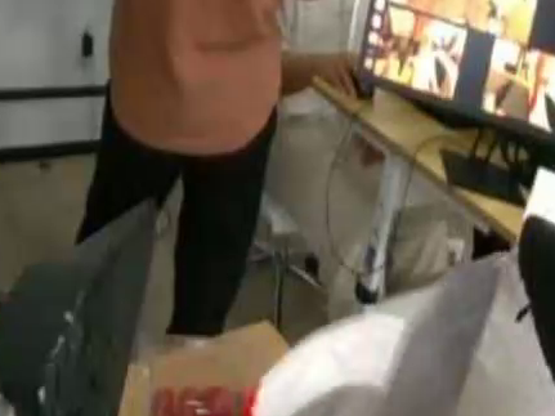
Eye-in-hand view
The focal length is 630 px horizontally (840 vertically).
Does the spot at pixel (471, 186) lie farther from the camera than the spot at pixel (86, 169)? -> No
What's the camera's distance to the spot at pixel (541, 7) in feet? Leave out the unit. -> 4.1
Distance of the spot at pixel (285, 262) relative to the spot at pixel (86, 169) in feet? Leave out the unit. -> 3.9
What depth would a depth sensor at the camera report for the spot at pixel (285, 262) in feet? Leave out the unit. -> 7.5
I'm wondering how far the spot at pixel (541, 7) is from the spot at pixel (336, 99). Give it in feet. Leave out the unit. -> 1.7
